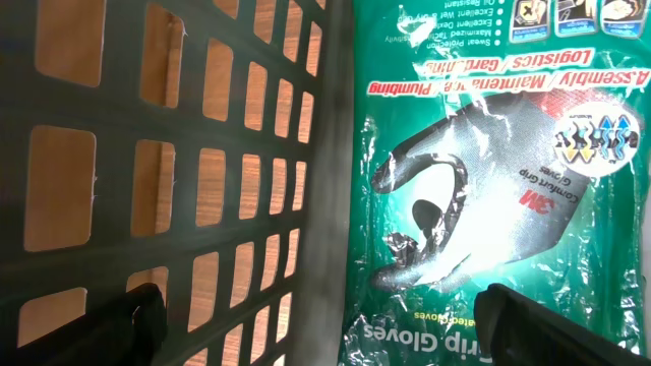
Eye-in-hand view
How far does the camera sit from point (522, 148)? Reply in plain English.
I'd say 16.4cm.
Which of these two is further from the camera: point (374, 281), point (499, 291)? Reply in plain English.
Point (374, 281) is the more distant one.
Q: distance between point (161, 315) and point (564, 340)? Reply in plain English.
Around 9.8cm, point to point.
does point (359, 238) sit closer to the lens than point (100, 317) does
No.
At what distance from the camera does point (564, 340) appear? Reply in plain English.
It's roughly 6.5cm from the lens.
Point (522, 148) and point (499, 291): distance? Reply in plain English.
That's roughly 10.2cm.
